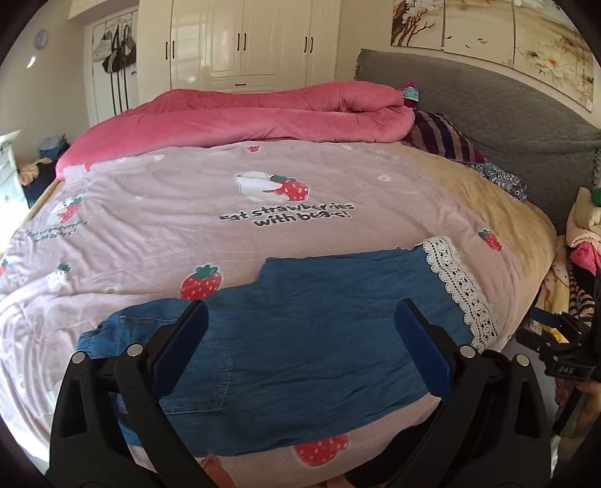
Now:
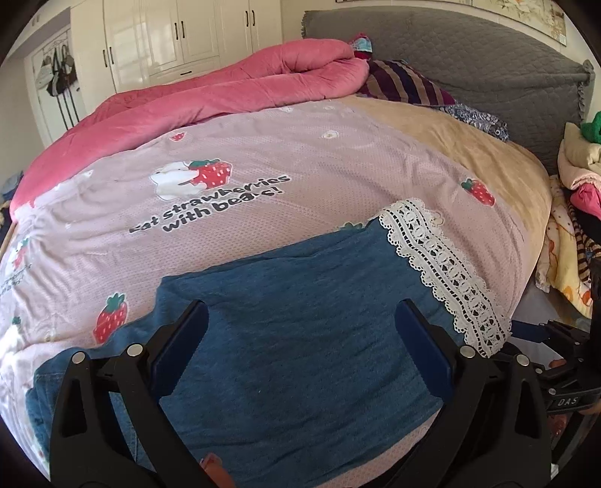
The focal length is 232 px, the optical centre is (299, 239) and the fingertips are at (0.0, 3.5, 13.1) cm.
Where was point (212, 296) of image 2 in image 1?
[310, 276]
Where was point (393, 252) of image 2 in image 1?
[429, 268]
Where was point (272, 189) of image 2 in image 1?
[343, 212]
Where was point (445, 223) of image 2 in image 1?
[463, 257]
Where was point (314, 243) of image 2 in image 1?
[382, 253]
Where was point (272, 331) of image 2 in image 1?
[357, 302]
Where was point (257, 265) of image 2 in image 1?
[345, 261]
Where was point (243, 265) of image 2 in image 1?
[335, 259]
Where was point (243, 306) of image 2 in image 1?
[337, 284]
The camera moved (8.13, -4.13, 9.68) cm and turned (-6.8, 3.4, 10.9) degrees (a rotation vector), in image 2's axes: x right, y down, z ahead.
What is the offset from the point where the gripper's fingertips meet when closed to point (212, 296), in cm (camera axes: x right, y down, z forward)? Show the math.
In image 1: (310, 276)
Lens distortion: too large to triangulate
Depth by eye ≈ 18.4 cm
Right of the camera ≈ -7.5 cm
Down from the camera ≈ 4.9 cm
Offset = (right, down, depth) − fingertips = (-7.5, 4.9, 18.4) − (0.0, 3.5, 13.1) = (-7.5, 1.4, 5.3) cm
Between the fingers? no
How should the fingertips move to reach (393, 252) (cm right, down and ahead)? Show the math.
In image 1: (429, 268)
Lens distortion: large, but it has little effect on this depth
With the camera's turn undone = (429, 268) rotated by (6.8, -3.4, -10.9) degrees = (412, 217)
Parallax in y = 217 − 252 = -35 px
Pixels from centre = 217 − 239 = -22 px
Depth = (focal length × move down − pixels from centre × move ahead) / parallax = (232 × (-4.13) − (-22) × 9.68) / (-35) = (-958.16 − (-212.96)) / (-35) = -745.2 / (-35) = 21.3 cm
Right of the camera ≈ 9.2 cm
Down from the camera ≈ 1.3 cm
Offset = (right, down, depth) − fingertips = (9.2, 1.3, 21.3) − (0.0, 3.5, 13.1) = (9.2, -2.2, 8.2) cm
Between the fingers? no
